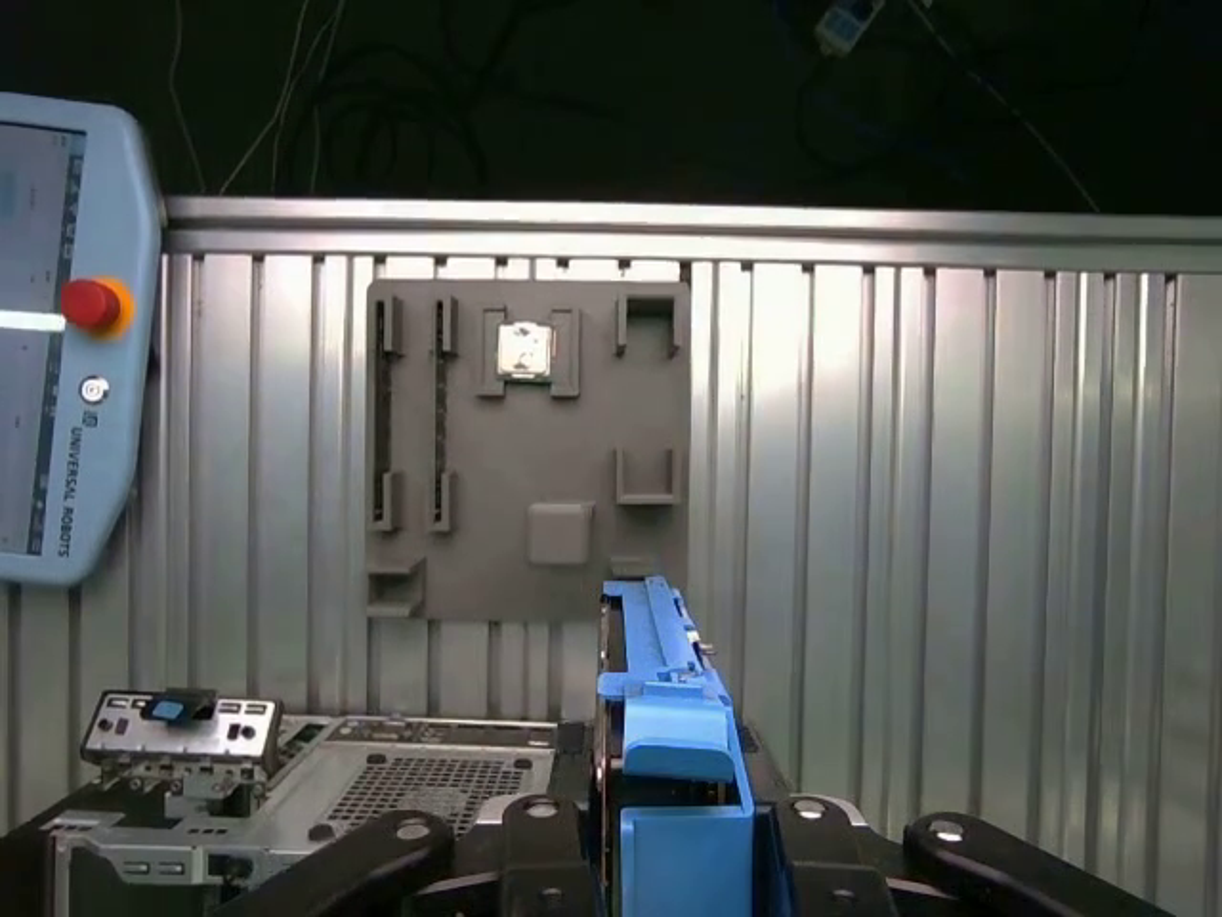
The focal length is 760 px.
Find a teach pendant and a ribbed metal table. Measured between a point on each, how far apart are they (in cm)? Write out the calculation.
Teach pendant: at (58, 344), depth ≈ 45.5 cm
Ribbed metal table: at (955, 497), depth ≈ 49.0 cm
Offset in the image plane ≈ 57.0 cm
Depth offset = 49.0 − 45.5 = 3.5 cm
Distance = √(offset in the image plane² + depth offset²) = √(57.0² + 3.5²) = 57.1 cm
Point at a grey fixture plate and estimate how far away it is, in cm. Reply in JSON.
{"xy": [526, 449], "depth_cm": 48.0}
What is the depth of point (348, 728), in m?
0.459
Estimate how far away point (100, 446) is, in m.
0.454
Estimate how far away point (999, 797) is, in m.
0.492
